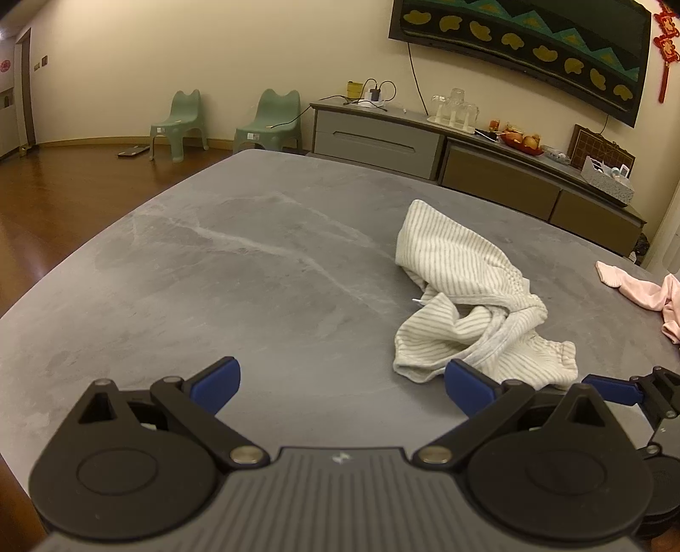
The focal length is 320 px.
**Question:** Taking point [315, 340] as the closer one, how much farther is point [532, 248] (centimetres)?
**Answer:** 17.5 centimetres

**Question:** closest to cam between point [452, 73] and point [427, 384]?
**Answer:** point [427, 384]

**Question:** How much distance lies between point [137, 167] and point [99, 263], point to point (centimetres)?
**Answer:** 187.1 centimetres

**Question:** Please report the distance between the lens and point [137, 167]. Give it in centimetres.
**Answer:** 164.2 centimetres

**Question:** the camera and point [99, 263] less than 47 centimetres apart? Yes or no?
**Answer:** yes

